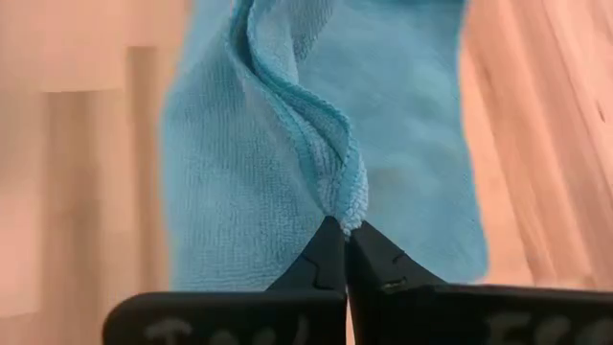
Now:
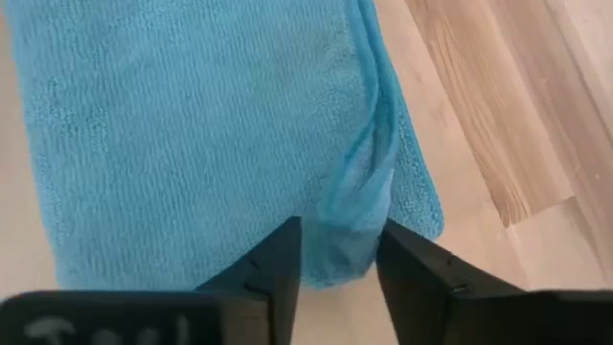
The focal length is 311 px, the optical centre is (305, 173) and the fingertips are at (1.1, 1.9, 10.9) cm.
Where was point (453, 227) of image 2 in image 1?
[496, 274]
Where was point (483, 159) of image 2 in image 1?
[524, 227]
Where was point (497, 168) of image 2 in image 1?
[533, 237]
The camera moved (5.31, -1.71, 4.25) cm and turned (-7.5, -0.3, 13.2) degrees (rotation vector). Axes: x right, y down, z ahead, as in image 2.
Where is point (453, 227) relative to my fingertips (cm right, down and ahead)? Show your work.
Same point in image 1: (496, 274)
Lens distortion: small
Without the rotation = (496, 274) rotated by (7.5, 0.3, -13.2) degrees = (507, 186)
Disparity in x = 507 − 453 = 54 px
Pixels from centre = 507 − 305 = 202 px
Depth = (focal length × move right − pixels from centre × move ahead) / disparity = (311 × 5.31 − 202 × 4.25) / 54 = (1651.41 − 858.5) / 54 = 792.91 / 54 = 14.7 cm
Right of the camera = (x − centre x) × depth / focal length = (453 − 305) × 14.7 / 311 = 7.0 cm
Down from the camera = (y − centre y) × depth / focal length = (227 − 173) × 14.7 / 311 = 2.6 cm
From the fingertips = (right, down, depth) − fingertips = (7.0, 2.6, 14.7) − (1.1, 1.9, 10.9) = (5.9, 0.7, 3.8) cm
Between the fingers? no
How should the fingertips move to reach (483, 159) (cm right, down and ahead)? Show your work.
Same point in image 1: (524, 227)
Lens distortion: small
Without the rotation = (524, 227) rotated by (7.5, 0.3, -13.2) degrees = (528, 135)
Disparity in x = 528 − 483 = 45 px
Pixels from centre = 528 − 305 = 223 px
Depth = (focal length × move right − pixels from centre × move ahead) / disparity = (311 × 5.31 − 223 × 4.25) / 45 = (1651.41 − 947.75) / 45 = 703.66 / 45 = 15.6 cm
Right of the camera = (x − centre x) × depth / focal length = (483 − 305) × 15.6 / 311 = 8.9 cm
Down from the camera = (y − centre y) × depth / focal length = (159 − 173) × 15.6 / 311 = -0.7 cm
From the fingertips = (right, down, depth) − fingertips = (8.9, -0.7, 15.6) − (1.1, 1.9, 10.9) = (7.8, -2.6, 4.7) cm
Between the fingers? no
